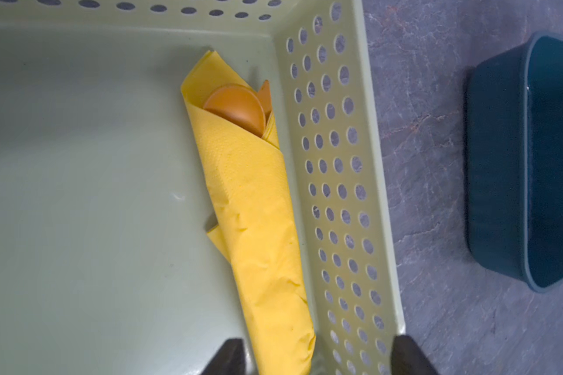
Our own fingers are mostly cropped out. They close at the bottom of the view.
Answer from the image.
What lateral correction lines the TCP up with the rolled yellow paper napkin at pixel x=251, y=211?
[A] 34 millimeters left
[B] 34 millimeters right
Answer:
A
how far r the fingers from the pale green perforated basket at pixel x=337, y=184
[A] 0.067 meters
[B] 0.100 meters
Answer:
B
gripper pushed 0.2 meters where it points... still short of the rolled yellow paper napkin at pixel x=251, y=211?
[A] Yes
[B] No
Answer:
B
